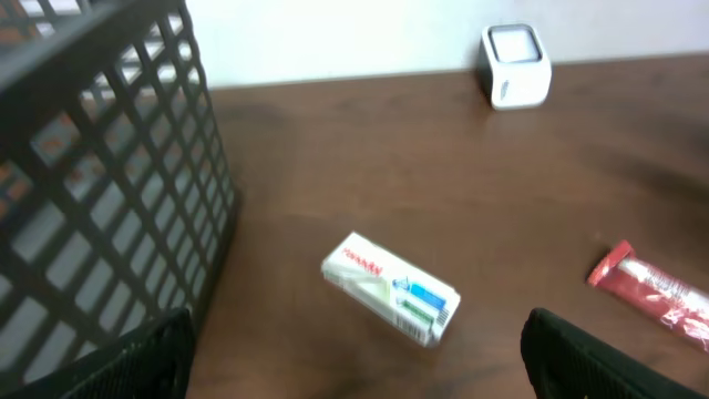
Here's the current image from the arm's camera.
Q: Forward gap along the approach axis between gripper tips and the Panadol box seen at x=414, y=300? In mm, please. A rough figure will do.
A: 176 mm.
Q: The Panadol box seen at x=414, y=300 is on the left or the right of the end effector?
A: Right.
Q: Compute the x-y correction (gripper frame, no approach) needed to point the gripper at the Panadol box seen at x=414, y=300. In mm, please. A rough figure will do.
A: Right 50 mm / down 148 mm.
